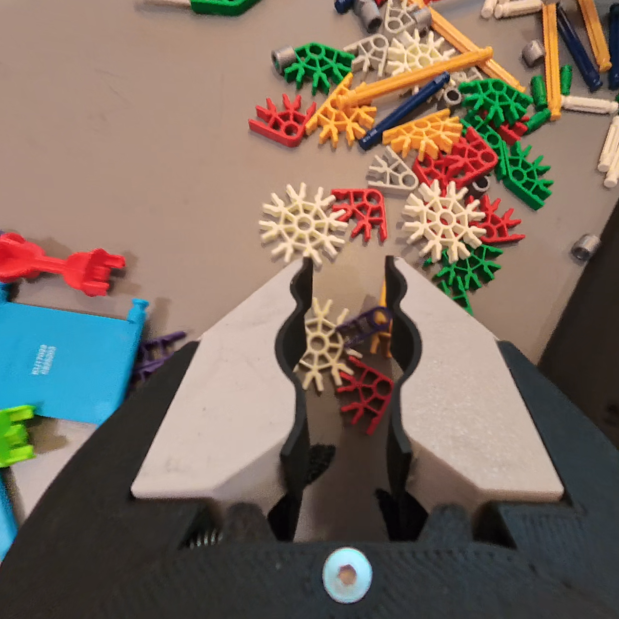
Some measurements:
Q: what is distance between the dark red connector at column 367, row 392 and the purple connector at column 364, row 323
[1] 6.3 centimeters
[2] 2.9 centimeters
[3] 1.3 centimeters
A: 2
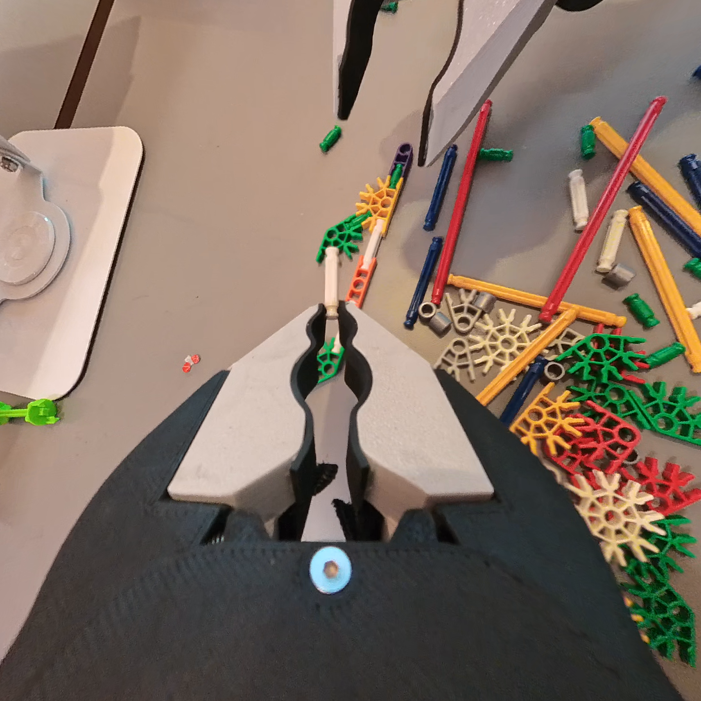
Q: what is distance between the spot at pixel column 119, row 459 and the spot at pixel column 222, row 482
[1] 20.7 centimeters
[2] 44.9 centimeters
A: 1
